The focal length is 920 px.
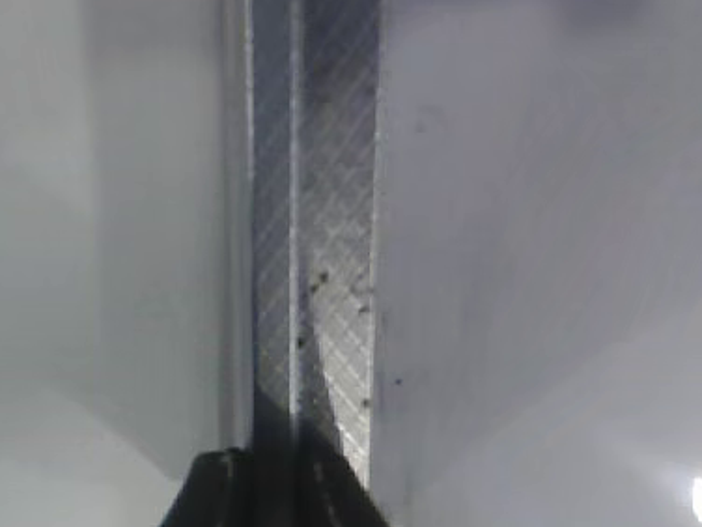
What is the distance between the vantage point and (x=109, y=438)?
0.129 m

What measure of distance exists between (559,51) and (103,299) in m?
0.071

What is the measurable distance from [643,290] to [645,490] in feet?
0.119

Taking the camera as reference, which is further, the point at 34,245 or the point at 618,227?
the point at 618,227

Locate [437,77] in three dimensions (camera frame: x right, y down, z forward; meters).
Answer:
(0.012, -0.025, 0.127)

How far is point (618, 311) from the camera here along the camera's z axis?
0.147m

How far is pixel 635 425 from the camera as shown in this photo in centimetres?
15.5

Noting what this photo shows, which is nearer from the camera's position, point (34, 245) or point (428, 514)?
point (34, 245)

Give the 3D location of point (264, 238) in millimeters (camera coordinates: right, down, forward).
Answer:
(-12, -3, 124)

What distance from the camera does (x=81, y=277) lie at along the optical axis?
12.0 cm

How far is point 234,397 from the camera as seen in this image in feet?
0.437

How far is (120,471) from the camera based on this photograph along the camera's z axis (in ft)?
0.429

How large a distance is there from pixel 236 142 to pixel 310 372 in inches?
1.33

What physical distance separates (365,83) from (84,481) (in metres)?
0.069

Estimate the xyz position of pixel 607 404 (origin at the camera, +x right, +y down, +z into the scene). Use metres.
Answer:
(0.041, 0.023, 0.152)

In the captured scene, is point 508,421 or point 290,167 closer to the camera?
point 290,167

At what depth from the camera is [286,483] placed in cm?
10.9

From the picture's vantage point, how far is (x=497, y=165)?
0.134m

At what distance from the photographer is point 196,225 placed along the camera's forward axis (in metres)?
0.124

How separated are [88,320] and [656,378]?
90 mm
